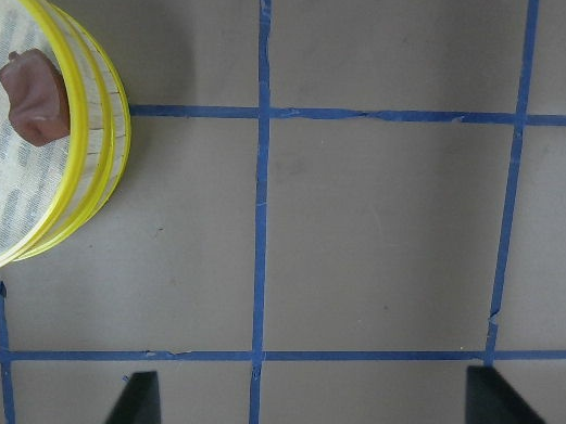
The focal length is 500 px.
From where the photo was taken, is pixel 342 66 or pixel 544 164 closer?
pixel 342 66

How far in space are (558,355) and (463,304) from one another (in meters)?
0.122

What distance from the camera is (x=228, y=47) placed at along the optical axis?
0.434 metres

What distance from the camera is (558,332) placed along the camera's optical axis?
52.1 centimetres

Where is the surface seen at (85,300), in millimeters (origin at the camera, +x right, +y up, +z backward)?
(-189, -85, -480)

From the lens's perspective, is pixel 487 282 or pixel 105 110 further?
pixel 487 282

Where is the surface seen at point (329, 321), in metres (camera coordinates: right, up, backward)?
(0.046, -0.108, -0.502)

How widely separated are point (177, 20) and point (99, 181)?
15.7cm

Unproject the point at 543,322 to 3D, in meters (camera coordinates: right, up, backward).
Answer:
(0.265, -0.113, -0.517)

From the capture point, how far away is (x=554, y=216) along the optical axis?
491 millimetres

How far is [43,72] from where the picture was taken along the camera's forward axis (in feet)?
1.055

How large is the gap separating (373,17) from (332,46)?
0.042 metres

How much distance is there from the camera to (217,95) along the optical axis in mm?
443

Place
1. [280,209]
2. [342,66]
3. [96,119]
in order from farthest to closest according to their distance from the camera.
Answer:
[280,209], [342,66], [96,119]

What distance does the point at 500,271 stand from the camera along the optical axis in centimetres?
50.1

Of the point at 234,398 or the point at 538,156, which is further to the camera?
the point at 234,398

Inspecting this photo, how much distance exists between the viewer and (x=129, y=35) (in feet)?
1.399

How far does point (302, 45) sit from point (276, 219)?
16.0cm

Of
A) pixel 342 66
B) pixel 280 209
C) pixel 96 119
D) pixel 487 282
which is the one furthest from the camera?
pixel 487 282

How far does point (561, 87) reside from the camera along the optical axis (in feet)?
1.512

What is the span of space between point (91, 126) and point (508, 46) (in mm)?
363

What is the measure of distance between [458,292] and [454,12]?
10.43 inches

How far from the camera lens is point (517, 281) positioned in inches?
19.88
